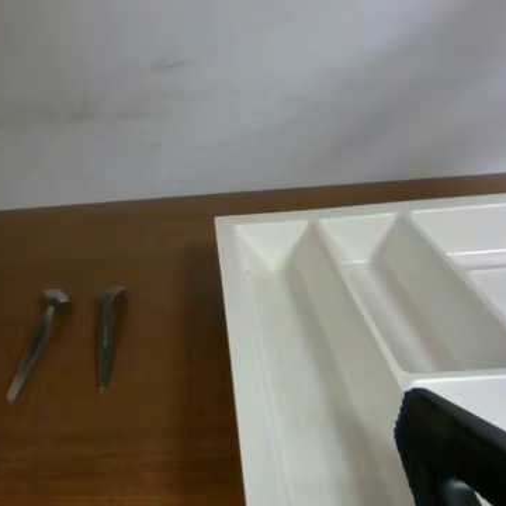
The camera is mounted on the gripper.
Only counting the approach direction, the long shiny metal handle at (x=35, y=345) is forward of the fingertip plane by 0.232 m.
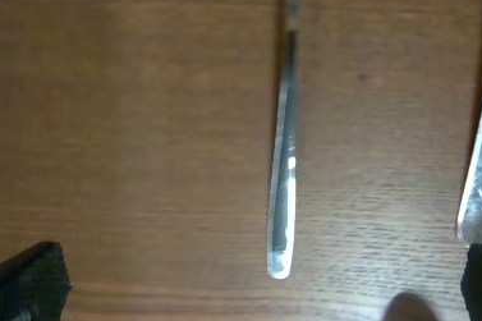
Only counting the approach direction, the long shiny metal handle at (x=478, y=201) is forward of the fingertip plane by 0.099 m.
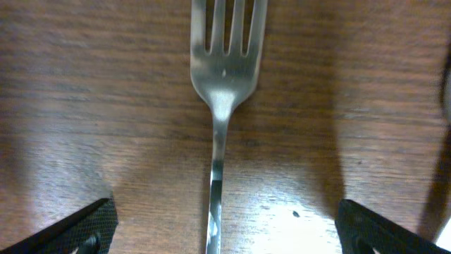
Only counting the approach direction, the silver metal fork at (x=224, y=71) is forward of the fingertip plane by 0.010 m.
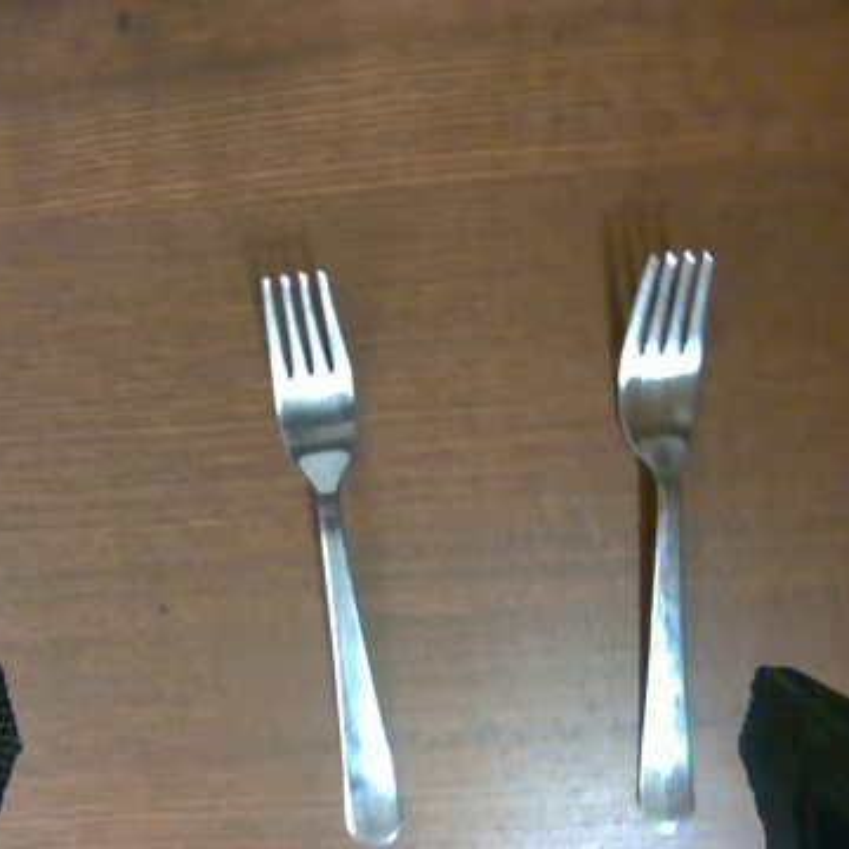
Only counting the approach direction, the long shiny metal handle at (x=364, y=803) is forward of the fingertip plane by 0.110 m.
